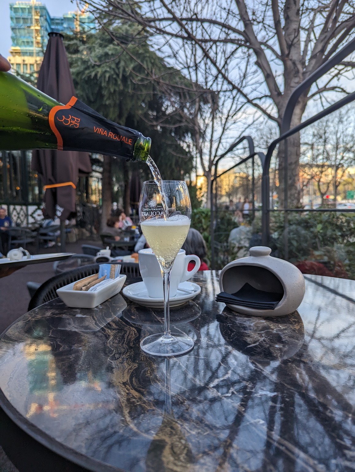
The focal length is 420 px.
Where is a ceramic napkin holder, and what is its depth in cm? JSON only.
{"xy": [264, 281], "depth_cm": 72.7}
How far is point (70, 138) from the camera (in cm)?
81.8
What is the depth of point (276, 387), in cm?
45.9
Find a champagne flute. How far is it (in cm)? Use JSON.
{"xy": [166, 249], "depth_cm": 59.9}
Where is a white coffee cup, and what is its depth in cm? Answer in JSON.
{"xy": [155, 273], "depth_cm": 70.2}
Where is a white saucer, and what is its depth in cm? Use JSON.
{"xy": [159, 303], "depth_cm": 70.2}
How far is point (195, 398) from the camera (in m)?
0.443
